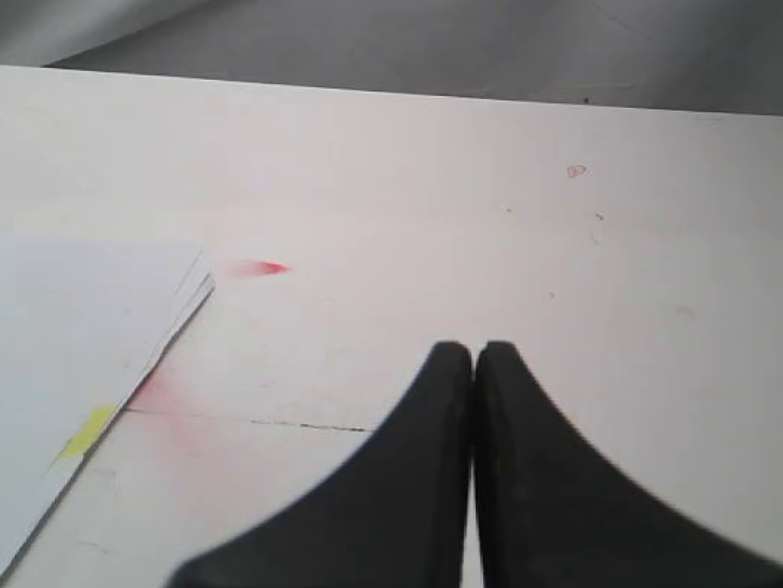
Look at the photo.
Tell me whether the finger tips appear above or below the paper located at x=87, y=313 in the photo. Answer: below
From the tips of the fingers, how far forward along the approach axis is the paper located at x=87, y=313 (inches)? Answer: 10.1
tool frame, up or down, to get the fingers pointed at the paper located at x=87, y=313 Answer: down
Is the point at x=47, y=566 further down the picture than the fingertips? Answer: yes
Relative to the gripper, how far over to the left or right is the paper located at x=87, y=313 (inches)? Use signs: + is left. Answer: +7.9
